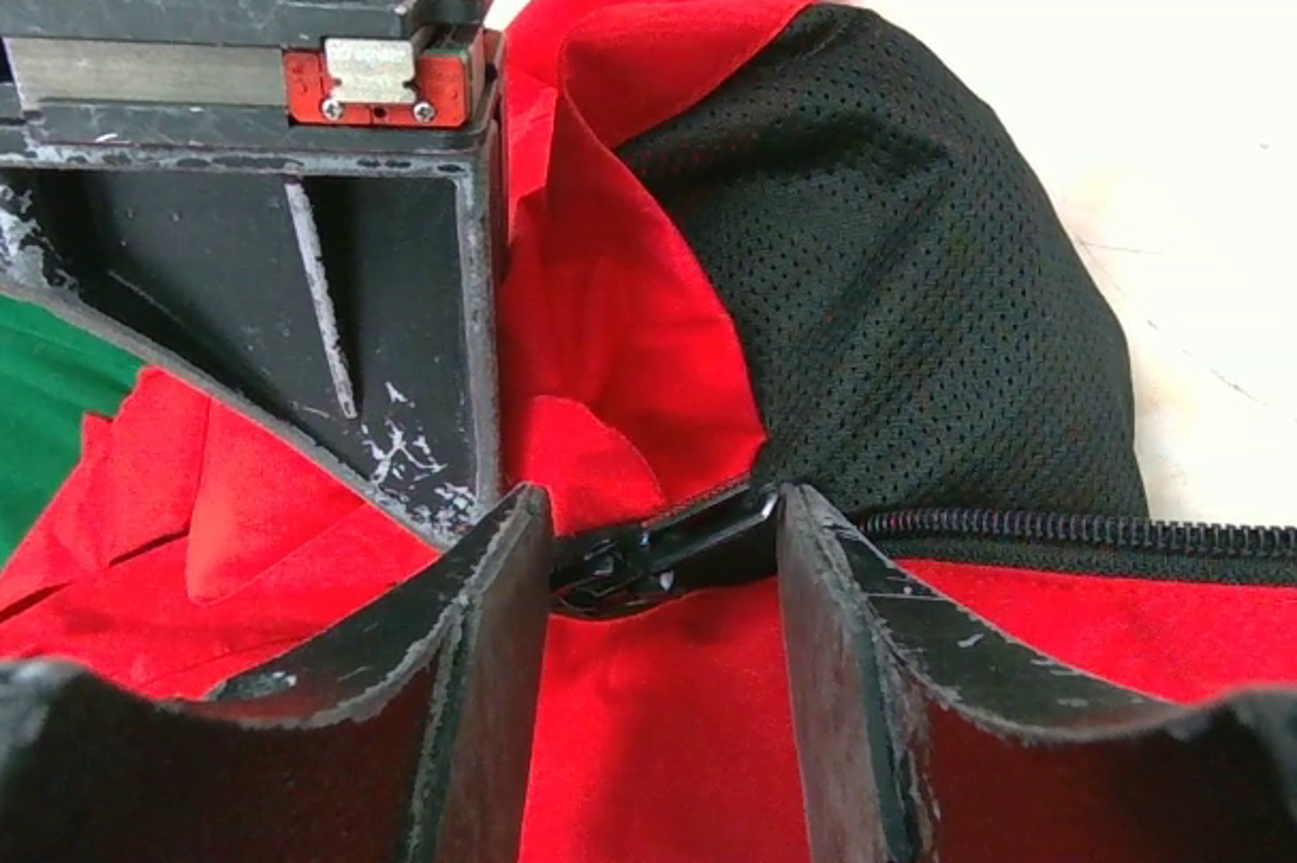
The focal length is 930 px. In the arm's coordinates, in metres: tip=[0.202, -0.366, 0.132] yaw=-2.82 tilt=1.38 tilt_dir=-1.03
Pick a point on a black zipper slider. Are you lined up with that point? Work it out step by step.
Black zipper slider: pixel (661, 545)
Where the gripper would land, going straight down: (664, 510)
Error right in the image ~ -0.001 m
Error up in the image ~ -0.005 m
Image right, in the arm's axes = (cos(yaw), sin(yaw)) = (cos(-2.82), sin(-2.82)) = (-0.949, -0.316)
Image up, in the arm's axes = (-sin(yaw), cos(yaw)) = (0.316, -0.949)
Move = error right * image right + error up * image up = -0.001 * (-0.949, -0.316) + (-0.005) * (0.316, -0.949) = (-0.001, 0.005) m
Goal = tip + move = (0.202, -0.366) + (-0.001, 0.005) = (0.201, -0.361) m
Distance to move = sqrt((-0.001)**2 + 0.005**2) = 0.005 m
Lined up (within 0.02 m)? 0.005 < 0.02, so yes
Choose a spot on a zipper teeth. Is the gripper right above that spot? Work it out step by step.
Zipper teeth: pixel (1197, 537)
Where the gripper would land, going straight down: (664, 510)
Error right in the image ~ 0.066 m
Error up in the image ~ -0.011 m
Image right, in the arm's axes = (cos(yaw), sin(yaw)) = (cos(-2.82), sin(-2.82)) = (-0.949, -0.316)
Image up, in the arm's axes = (-sin(yaw), cos(yaw)) = (0.316, -0.949)
Move = error right * image right + error up * image up = 0.066 * (-0.949, -0.316) + (-0.011) * (0.316, -0.949) = (-0.066, -0.010) m
Goal = tip + move = (0.202, -0.366) + (-0.066, -0.010) = (0.136, -0.376) m
Distance to move = sqrt((-0.066)**2 + (-0.010)**2) = 0.067 m
Lined up (within 0.02 m)? 0.067 >= 0.02, so no
